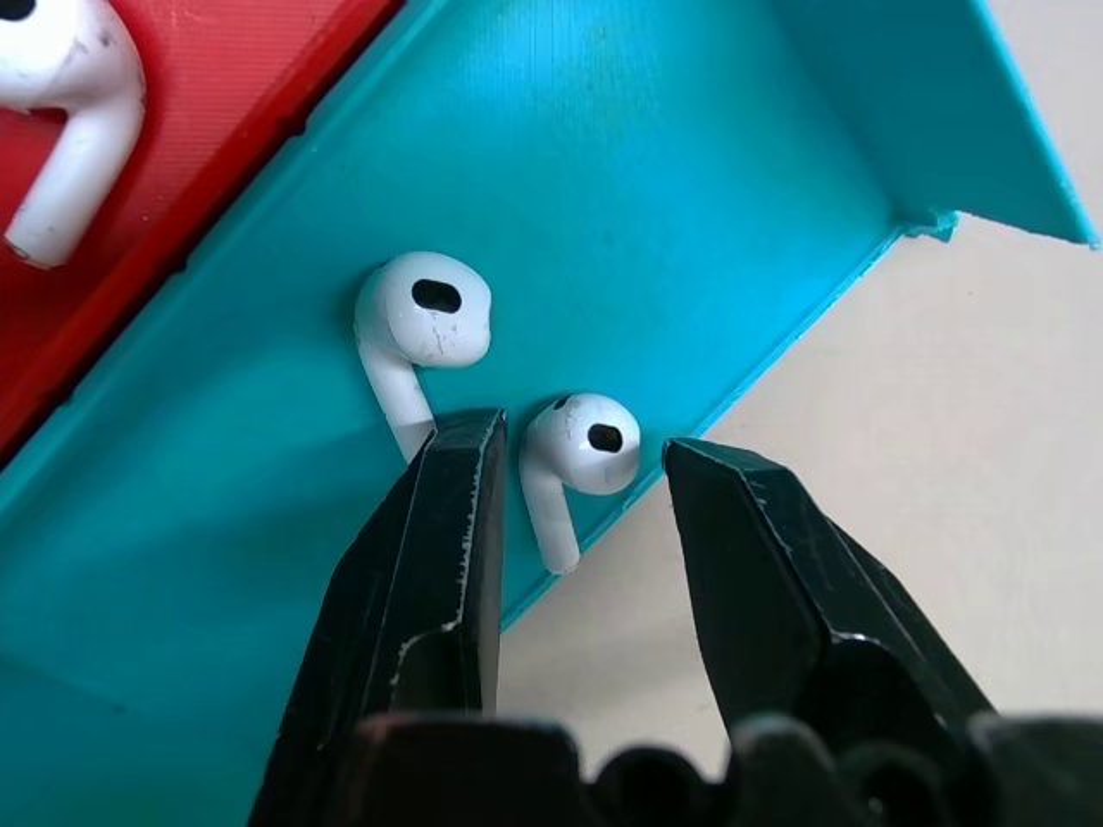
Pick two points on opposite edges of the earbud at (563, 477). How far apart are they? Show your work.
True size ≈ 2.3 cm
Edge pixels: (532, 526), (614, 402)
Size in the image = √((614 - 532)² + (526 - 402)²) = 149 px
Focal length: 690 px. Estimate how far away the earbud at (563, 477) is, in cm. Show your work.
Depth = focal length · true size / size in the image = 690 · 2.3 / 149 = 10.7 cm
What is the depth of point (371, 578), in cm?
6.6
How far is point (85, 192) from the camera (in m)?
0.076
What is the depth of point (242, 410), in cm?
9.3
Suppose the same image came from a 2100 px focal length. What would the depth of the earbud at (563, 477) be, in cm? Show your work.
Depth = focal length · true size / size in the image = 2100 · 2.3 / 149 = 32.4 cm
